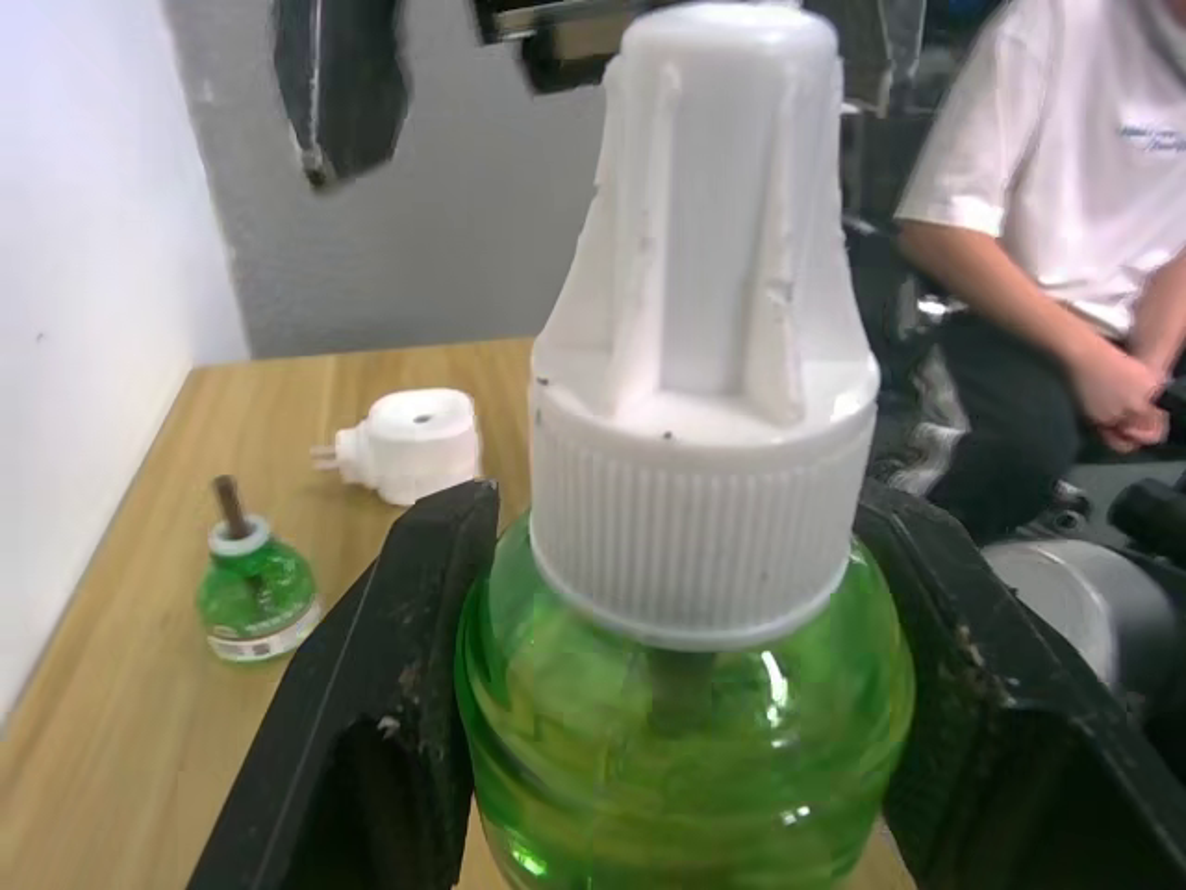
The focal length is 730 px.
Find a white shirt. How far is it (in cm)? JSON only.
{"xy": [1064, 177], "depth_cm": 88.3}
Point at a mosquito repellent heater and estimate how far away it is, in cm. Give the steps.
Position in the image: (410, 440)
Edges: (339, 473), (475, 418)
Apparent span = sqrt((475 - 339)^2 + (473 - 418)^2) = 147 px
Actual span: about 7.5 cm
Distance = focal length * actual span / apparent span = 730 * 7.5 / 147 = 37.2 cm
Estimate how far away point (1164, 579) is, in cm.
31.1
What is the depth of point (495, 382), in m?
0.50
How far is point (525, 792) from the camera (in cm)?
6.2
